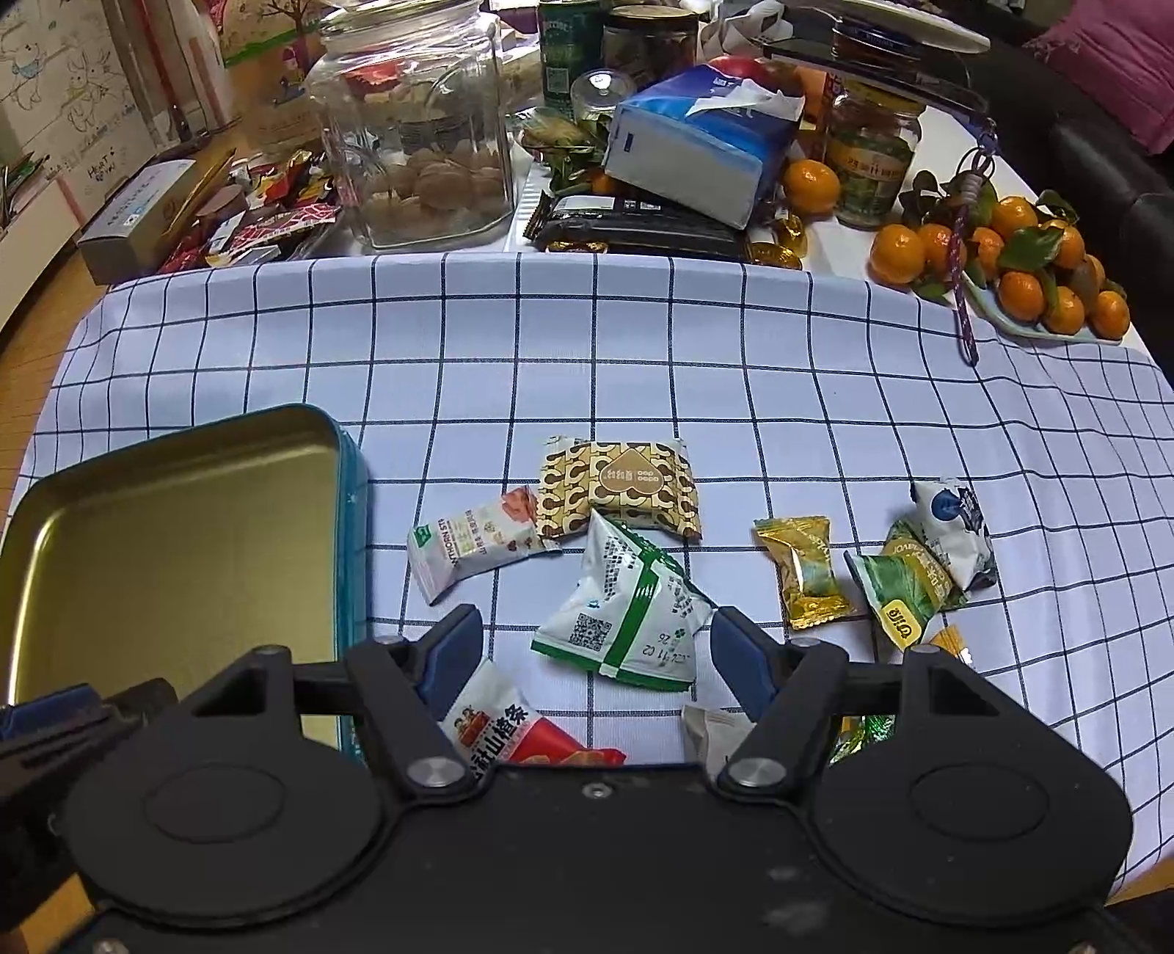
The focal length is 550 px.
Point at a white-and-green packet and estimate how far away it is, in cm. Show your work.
Position in the image: (624, 617)
Endpoints: (576, 587), (695, 645)
Size in the image = sqrt((695 - 576)^2 + (645 - 587)^2) = 132 px
Real size: about 4.8 cm
Distance from the camera = focal length * real size / size in the image = 550 * 4.8 / 132 = 20.0 cm
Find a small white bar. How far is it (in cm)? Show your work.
Position in the image: (478, 544)
Endpoints: (463, 512), (488, 571)
Size in the image = sqrt((488 - 463)^2 + (571 - 512)^2) = 64 px
Real size: about 2.7 cm
Distance from the camera = focal length * real size / size in the image = 550 * 2.7 / 64 = 23.2 cm
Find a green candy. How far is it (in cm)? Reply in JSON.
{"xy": [899, 595], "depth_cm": 18.7}
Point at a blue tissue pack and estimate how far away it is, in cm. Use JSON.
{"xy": [705, 140], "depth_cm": 26.8}
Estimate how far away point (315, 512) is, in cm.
23.9
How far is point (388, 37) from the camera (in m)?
0.21
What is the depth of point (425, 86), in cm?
23.8
